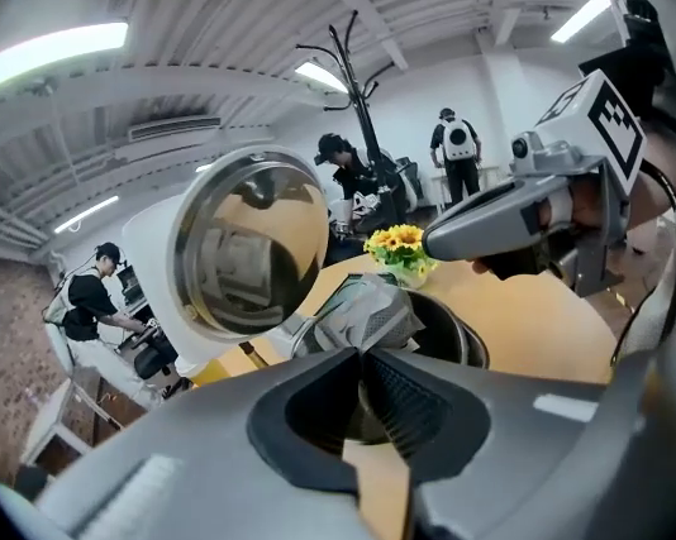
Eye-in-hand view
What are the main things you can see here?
A wooden-topped table with yellow flowers and an open-lidded container, two grippers, a black coat stand, and several people in the room.
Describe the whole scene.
A gripper is reaching toward a crumpled grey item at an open container on a light wooden table, with a second gripper held on the right. A vase of yellow flowers sits on the table. Behind it, people in dark tops and caps are busy around a white-walled room with bright ceiling lights.
Verify: the point at (x=362, y=310) has smaller depth from the camera than point (x=241, y=114).
Yes.
I'm wondering how far the point at (x=362, y=310) is from point (x=395, y=235). Report lengths in millimeters.
386
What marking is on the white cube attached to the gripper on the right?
A black-and-white, blocky square code pattern.
